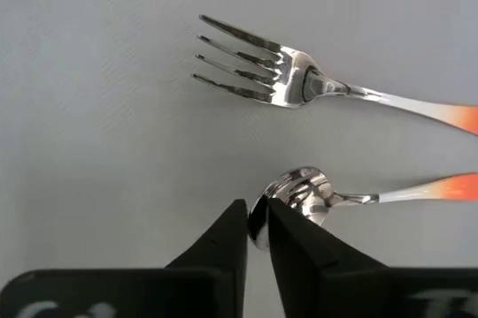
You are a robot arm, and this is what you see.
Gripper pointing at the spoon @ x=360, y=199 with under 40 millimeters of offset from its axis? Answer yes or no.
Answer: no
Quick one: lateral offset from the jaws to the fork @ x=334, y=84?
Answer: 40 millimeters right
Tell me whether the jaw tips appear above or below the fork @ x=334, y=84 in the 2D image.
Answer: below
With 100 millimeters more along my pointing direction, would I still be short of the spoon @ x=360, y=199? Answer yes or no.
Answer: no
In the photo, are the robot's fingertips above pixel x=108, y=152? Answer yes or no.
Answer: no
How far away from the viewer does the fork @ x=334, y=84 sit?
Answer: 139 millimeters
